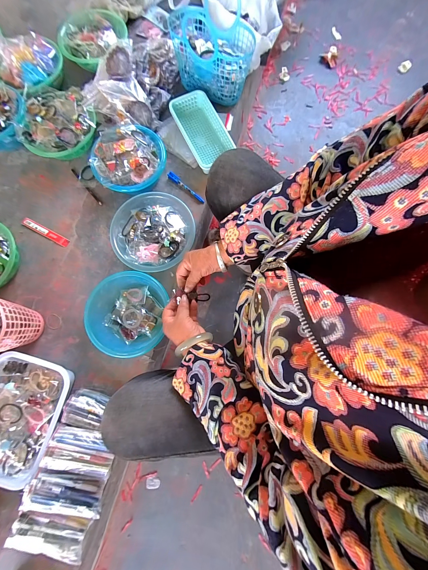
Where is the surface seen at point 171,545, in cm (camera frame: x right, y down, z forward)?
(-13.6, 84.3, 71.3)

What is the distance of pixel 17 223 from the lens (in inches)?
28.64

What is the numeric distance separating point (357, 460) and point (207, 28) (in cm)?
111.9

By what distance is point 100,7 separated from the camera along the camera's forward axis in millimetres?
852

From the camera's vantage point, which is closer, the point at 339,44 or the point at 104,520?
the point at 104,520

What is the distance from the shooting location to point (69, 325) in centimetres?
65.8

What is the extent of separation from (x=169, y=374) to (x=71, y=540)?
1.563 feet

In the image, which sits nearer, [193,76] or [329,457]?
[329,457]

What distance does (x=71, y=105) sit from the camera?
73.1 cm

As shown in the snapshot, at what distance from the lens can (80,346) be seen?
648mm

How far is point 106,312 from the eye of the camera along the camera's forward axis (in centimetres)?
65.1

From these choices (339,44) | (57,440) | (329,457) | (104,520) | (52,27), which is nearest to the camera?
(329,457)

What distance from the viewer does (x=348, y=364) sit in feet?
0.405

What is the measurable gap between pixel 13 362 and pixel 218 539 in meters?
0.826

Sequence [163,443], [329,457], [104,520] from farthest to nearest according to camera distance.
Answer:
[104,520] > [163,443] > [329,457]

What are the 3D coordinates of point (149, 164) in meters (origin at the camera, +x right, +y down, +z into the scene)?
(-0.197, -0.364, 0.669)

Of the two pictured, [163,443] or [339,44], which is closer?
[163,443]

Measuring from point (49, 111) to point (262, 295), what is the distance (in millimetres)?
918

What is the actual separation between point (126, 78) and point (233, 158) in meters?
0.580

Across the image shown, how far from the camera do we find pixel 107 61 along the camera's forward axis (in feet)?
2.299

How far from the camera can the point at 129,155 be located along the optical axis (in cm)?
67.1

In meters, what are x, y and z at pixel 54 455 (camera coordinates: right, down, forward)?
(-0.360, 0.385, 0.498)

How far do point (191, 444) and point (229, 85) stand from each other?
0.997m
